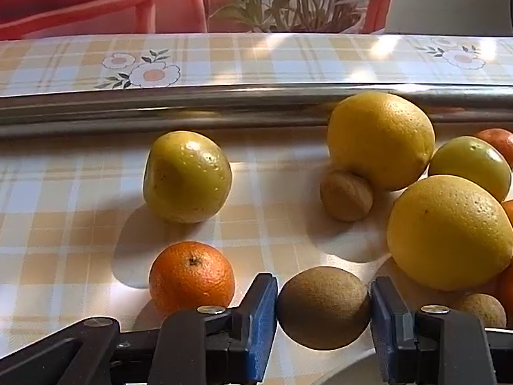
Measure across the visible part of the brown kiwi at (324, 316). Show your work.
Actual size ~ 2.4 cm
Opposite edges: (324, 266), (324, 350)
Size in the image = 350 - 266 = 84 px
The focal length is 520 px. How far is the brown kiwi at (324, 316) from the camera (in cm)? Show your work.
Depth = focal length * actual size / size in the image = 520 * 2.4 / 84 = 14.9 cm
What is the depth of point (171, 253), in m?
0.215
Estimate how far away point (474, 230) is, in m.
0.226
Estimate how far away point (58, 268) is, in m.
0.232
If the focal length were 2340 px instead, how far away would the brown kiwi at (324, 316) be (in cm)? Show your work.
Depth = focal length * actual size / size in the image = 2340 * 2.4 / 84 = 66.9 cm
